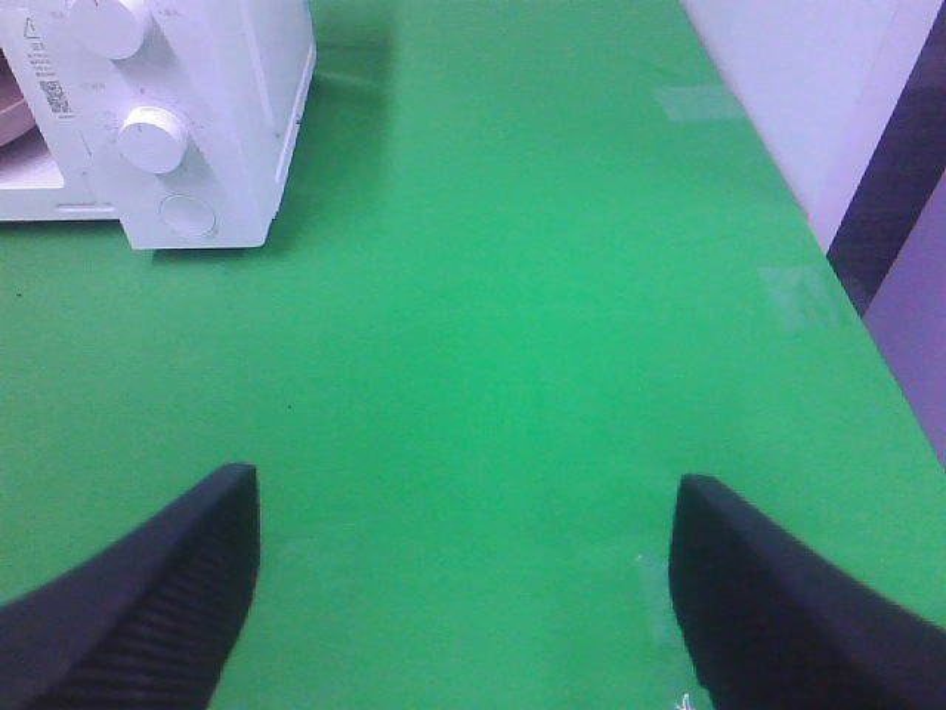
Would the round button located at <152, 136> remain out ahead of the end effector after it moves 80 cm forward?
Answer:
No
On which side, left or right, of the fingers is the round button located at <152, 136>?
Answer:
Left
